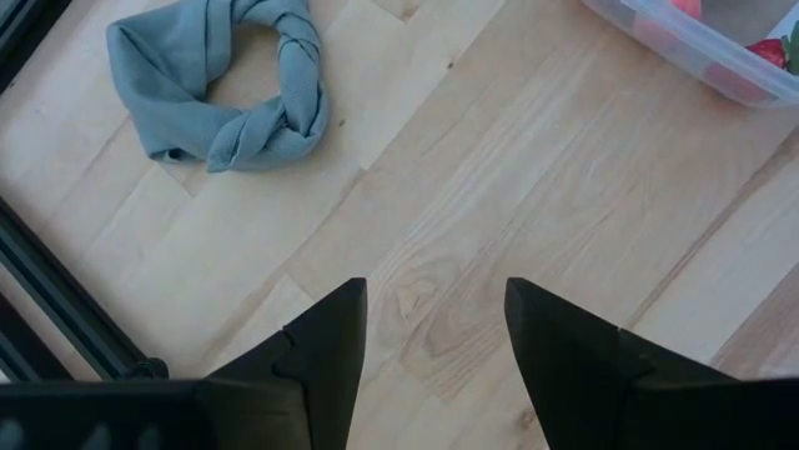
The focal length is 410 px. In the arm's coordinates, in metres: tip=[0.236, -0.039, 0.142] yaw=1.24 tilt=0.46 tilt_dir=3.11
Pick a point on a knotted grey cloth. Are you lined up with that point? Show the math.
Knotted grey cloth: pixel (222, 83)
Where the gripper would land: (453, 279)
Offset right in the image ≈ -0.172 m
Offset up in the image ≈ 0.146 m
Image right, in the arm's axes = (cos(yaw), sin(yaw)) = (cos(1.24), sin(1.24)) = (0.325, 0.946)
Image up, in the arm's axes = (-sin(yaw), cos(yaw)) = (-0.946, 0.325)
Move = offset right × image right + offset up × image up = -0.172 × (0.325, 0.946) + 0.146 × (-0.946, 0.325) = (-0.194, -0.115) m
New position = tip + move = (0.236, -0.039) + (-0.194, -0.115) = (0.042, -0.154) m
Length of the move = √((-0.194)² + (-0.115)²) = 0.226 m
Lined up (within 0.02 m)? 0.226 ≥ 0.02, so no
